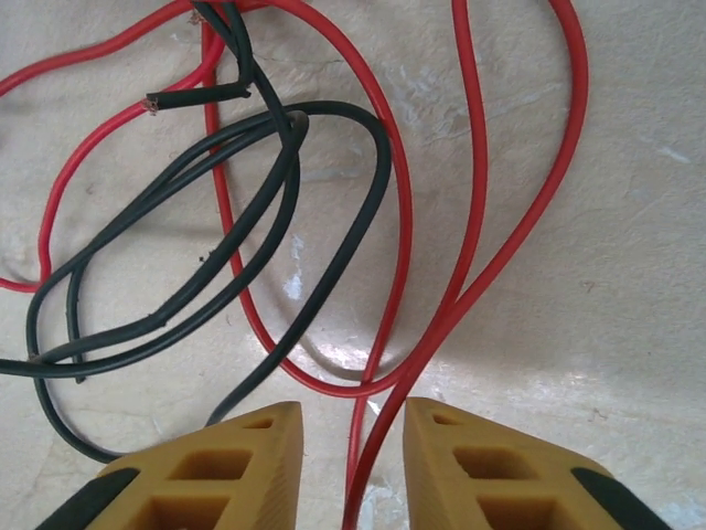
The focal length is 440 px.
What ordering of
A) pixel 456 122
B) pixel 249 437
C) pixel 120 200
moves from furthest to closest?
1. pixel 120 200
2. pixel 456 122
3. pixel 249 437

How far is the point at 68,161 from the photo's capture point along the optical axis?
133mm

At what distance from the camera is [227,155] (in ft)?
0.385

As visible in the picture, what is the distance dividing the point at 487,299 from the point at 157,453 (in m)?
0.082

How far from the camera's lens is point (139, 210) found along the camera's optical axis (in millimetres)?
128

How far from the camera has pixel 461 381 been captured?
11.9 centimetres

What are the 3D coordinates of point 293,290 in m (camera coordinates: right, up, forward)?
(-0.016, -0.008, 0.126)

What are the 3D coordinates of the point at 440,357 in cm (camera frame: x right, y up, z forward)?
(2.5, -2.6, 11.9)

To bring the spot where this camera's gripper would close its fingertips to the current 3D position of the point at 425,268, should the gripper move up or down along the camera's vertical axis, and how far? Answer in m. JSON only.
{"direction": "up", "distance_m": 0.032}

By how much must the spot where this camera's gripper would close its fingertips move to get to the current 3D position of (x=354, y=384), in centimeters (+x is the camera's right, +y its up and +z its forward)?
(0.1, -0.2, 3.4)

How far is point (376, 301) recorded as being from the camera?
12.0cm

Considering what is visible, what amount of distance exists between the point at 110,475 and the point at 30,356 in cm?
12.5

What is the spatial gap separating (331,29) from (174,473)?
98mm

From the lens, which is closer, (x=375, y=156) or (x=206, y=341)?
(x=375, y=156)

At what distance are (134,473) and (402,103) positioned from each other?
9.4 centimetres

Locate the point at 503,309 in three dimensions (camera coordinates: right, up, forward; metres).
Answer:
(0.039, -0.012, 0.111)

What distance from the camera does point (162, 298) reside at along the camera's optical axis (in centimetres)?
14.0

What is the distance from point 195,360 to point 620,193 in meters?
0.129

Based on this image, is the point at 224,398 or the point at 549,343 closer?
the point at 549,343

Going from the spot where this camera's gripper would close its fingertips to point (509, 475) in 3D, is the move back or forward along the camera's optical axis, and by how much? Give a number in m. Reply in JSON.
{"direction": "back", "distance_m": 0.021}

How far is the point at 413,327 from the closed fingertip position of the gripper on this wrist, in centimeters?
3.4

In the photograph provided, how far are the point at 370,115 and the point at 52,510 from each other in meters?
0.205

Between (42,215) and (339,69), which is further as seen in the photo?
(42,215)

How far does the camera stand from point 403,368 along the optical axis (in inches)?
4.66

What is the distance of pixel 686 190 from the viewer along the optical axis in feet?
0.311

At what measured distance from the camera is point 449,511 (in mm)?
56

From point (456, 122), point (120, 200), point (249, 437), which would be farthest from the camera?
point (120, 200)
